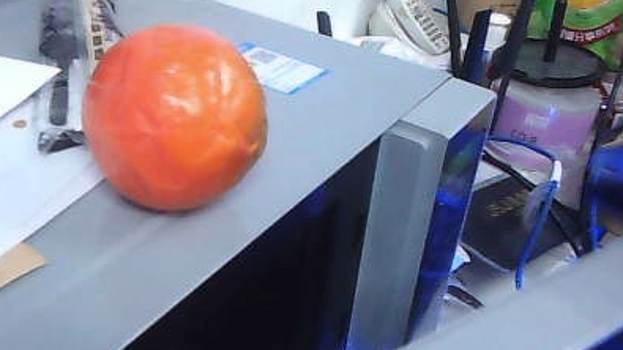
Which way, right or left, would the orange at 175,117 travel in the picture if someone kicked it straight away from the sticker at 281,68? left
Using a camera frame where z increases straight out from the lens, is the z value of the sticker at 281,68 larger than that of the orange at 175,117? yes
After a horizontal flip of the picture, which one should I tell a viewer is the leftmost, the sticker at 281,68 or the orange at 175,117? the sticker
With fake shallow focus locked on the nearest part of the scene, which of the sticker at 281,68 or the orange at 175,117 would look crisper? the orange
